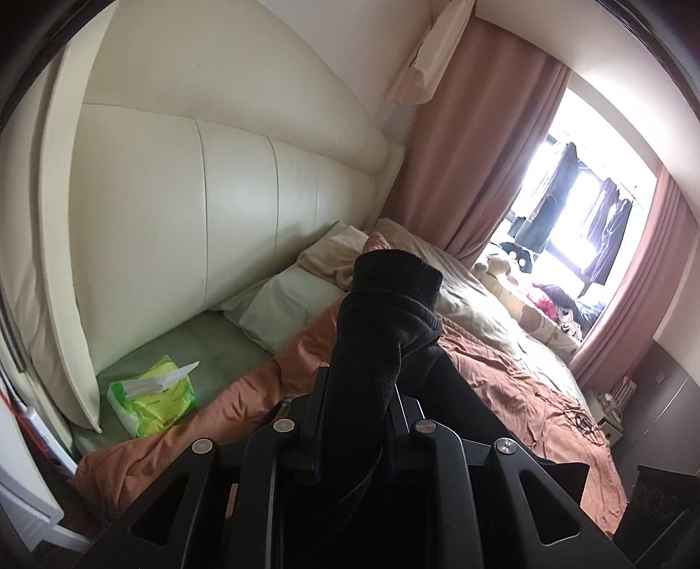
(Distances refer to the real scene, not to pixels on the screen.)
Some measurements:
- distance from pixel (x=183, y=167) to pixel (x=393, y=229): 4 ft
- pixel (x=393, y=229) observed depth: 4 ft
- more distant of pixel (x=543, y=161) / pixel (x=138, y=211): pixel (x=543, y=161)
